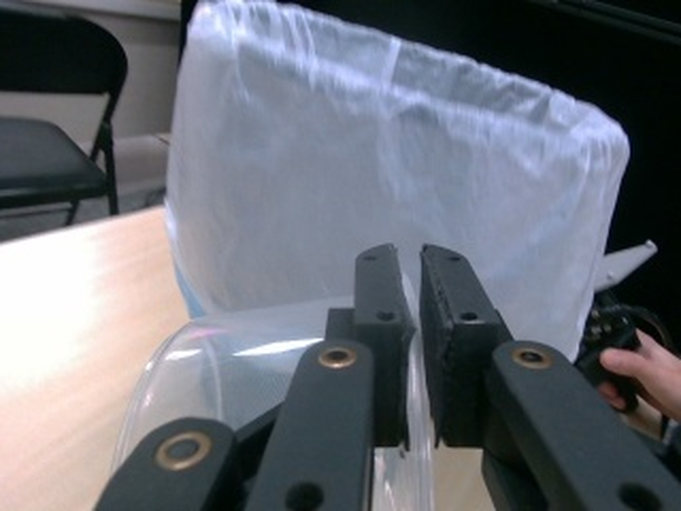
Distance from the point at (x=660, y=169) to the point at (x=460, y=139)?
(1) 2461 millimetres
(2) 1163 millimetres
(2) 1163 millimetres
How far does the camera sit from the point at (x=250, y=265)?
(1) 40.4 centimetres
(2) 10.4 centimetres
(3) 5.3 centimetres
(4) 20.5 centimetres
(4) 20.5 centimetres
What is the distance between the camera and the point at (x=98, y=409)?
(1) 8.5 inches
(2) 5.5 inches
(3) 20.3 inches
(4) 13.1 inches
(4) 13.1 inches
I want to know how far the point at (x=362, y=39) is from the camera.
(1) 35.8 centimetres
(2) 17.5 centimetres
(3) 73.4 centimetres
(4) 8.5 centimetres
(1) 35.8 centimetres
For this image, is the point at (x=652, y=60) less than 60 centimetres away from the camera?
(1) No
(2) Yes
(1) No
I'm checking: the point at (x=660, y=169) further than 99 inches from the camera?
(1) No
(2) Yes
(1) No
